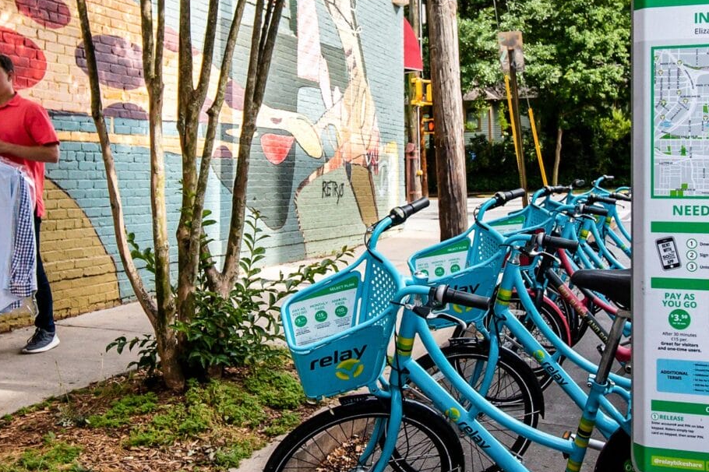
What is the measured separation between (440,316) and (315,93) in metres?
7.99

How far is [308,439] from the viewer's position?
3151mm

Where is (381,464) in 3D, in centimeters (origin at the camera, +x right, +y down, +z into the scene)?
(10, 87, 322)

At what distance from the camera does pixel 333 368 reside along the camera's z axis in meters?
3.02

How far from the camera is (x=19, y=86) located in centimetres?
640

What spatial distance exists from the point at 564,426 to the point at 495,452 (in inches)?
72.0

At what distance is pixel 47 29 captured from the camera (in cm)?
669

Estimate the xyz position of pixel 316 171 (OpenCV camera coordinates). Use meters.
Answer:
(-0.52, -0.89, 11.36)

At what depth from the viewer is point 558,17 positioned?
2932 centimetres

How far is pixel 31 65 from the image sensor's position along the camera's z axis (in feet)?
21.4

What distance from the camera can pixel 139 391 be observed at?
15.0 ft

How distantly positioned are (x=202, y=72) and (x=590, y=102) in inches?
1102

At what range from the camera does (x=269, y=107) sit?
10.0 meters

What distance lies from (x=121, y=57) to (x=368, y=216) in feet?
21.1

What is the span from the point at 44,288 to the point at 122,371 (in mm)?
903

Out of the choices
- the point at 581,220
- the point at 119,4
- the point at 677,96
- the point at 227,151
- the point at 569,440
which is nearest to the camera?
the point at 677,96

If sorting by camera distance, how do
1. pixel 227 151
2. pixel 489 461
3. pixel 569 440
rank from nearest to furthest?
pixel 569 440
pixel 489 461
pixel 227 151

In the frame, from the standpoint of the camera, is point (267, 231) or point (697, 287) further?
point (267, 231)

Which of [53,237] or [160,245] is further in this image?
[53,237]

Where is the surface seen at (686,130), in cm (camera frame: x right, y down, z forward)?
(94, -30, 233)

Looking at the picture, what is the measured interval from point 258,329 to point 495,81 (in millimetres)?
25762

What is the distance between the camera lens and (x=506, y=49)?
37.6 feet

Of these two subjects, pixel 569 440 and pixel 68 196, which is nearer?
pixel 569 440
